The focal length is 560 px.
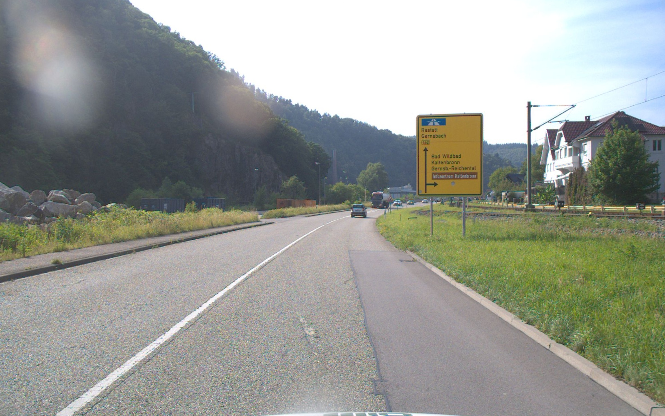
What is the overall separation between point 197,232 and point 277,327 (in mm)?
21995

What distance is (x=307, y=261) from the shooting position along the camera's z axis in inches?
620

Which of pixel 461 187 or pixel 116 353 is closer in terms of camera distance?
pixel 116 353

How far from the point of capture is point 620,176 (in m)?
51.8

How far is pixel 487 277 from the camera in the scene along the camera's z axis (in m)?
10.7

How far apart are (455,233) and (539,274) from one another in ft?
42.9

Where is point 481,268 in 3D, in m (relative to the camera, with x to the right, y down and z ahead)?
(2.86, 1.22, 11.15)

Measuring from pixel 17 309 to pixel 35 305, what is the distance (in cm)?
36

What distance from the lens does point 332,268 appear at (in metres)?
14.3

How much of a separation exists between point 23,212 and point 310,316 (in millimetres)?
16860

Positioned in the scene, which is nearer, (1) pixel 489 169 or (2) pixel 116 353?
(2) pixel 116 353

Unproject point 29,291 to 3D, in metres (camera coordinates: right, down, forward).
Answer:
(-5.28, 1.41, 9.59)

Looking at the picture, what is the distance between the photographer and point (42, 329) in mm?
6813

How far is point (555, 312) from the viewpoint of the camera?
23.1ft

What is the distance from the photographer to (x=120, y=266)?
13.6 m

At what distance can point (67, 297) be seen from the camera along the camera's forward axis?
903 centimetres

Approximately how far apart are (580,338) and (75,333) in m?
5.75

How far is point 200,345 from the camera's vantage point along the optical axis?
244 inches

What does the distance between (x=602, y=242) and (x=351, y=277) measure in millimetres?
7315

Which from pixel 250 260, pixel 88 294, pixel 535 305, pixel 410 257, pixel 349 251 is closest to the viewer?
pixel 535 305

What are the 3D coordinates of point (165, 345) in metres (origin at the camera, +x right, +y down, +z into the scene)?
(-1.92, 1.49, 6.22)

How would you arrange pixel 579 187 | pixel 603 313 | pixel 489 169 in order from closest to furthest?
pixel 603 313
pixel 489 169
pixel 579 187

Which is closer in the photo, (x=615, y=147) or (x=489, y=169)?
(x=489, y=169)
